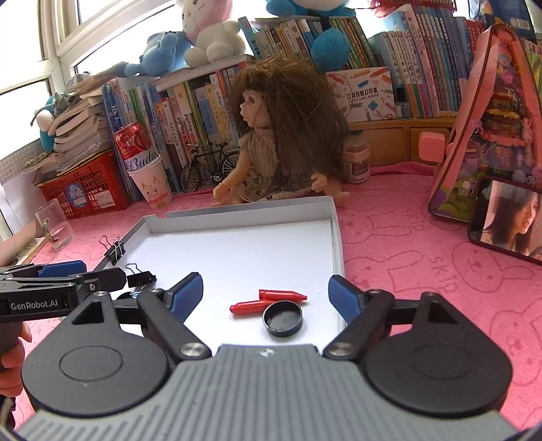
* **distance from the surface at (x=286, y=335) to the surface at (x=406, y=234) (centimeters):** 18.6
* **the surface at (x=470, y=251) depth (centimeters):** 21.5
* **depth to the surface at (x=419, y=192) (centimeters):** 34.0
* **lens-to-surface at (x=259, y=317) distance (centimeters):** 21.7
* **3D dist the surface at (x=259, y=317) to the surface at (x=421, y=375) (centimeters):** 19.0
